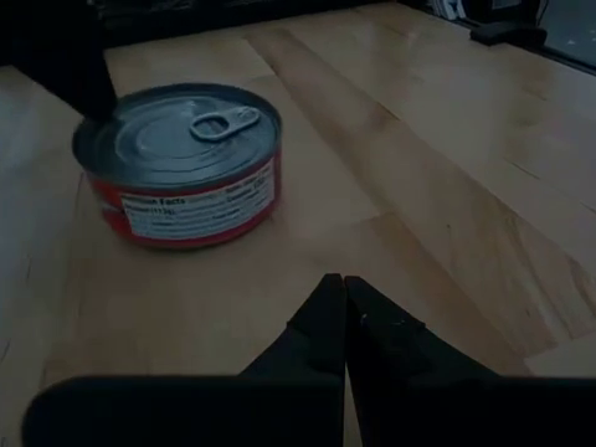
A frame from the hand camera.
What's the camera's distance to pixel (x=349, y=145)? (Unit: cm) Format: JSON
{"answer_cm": 22.2}
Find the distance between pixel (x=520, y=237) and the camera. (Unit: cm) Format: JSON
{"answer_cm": 15.5}
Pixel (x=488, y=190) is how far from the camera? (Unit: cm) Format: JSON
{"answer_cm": 18.0}
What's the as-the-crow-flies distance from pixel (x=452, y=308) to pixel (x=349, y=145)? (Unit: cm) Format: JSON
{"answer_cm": 11.7}
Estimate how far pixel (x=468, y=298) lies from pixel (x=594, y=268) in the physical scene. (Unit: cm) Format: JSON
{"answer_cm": 4.9}
